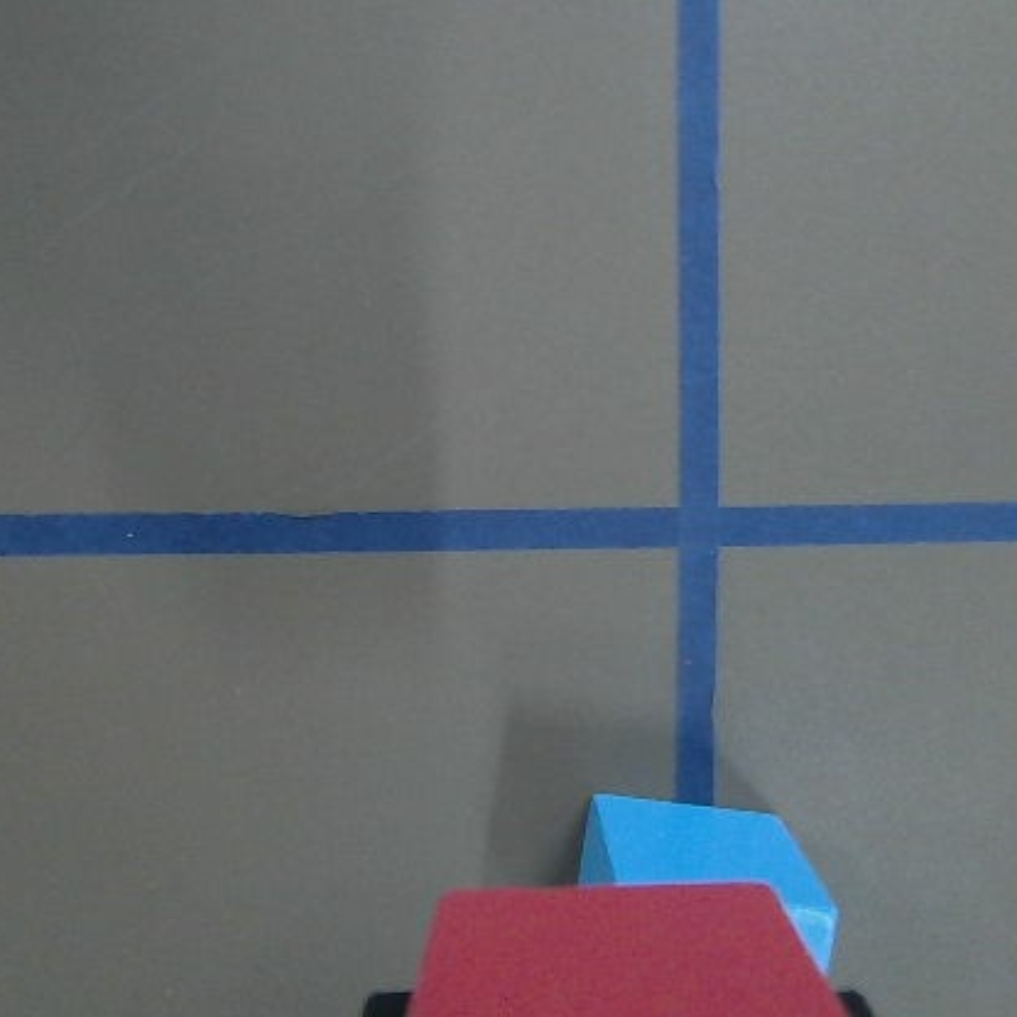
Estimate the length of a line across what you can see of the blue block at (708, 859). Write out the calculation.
True span ≈ 5.7 cm
Opposite edges: (589, 818), (834, 904)
Span in the image = √((834 - 589)² + (904 - 818)²) = 260 px
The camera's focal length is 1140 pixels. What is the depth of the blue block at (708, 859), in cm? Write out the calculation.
Depth = focal length · true span / span in the image = 1140 · 5.7 / 260 = 25.0 cm
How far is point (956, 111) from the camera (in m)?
0.274
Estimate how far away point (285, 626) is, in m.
0.275
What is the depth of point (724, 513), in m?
0.279
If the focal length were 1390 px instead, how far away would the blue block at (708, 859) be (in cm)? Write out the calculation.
Depth = focal length · true span / span in the image = 1390 · 5.7 / 260 = 30.5 cm
